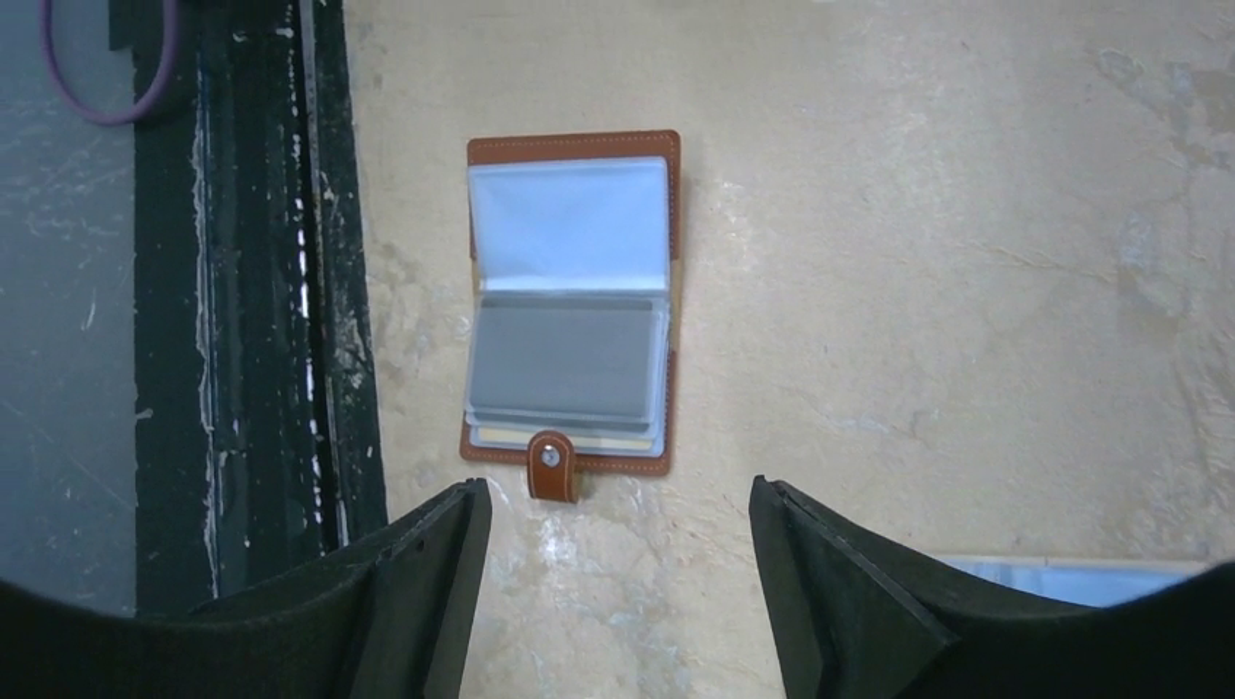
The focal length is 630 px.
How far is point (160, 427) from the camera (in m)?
0.346
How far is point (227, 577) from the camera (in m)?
0.326
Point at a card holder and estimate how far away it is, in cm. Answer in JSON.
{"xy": [573, 195], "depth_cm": 29.0}
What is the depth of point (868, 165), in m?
0.290
